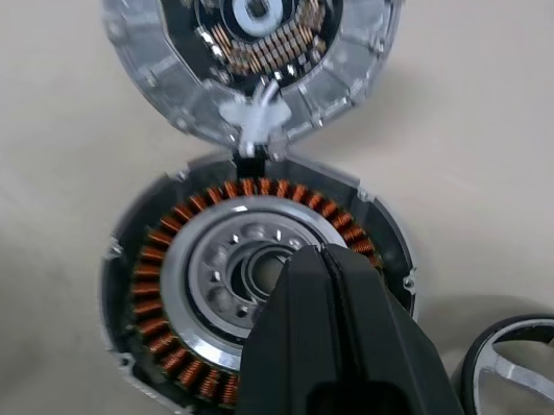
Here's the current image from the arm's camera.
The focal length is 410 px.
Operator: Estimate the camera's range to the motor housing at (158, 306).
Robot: 12.0 centimeters
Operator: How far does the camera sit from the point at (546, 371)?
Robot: 13.6 centimeters
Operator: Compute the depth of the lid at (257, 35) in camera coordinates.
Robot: 13.5 centimeters
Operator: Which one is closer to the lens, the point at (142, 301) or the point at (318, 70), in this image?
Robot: the point at (142, 301)
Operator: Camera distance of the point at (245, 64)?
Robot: 13.7 centimeters
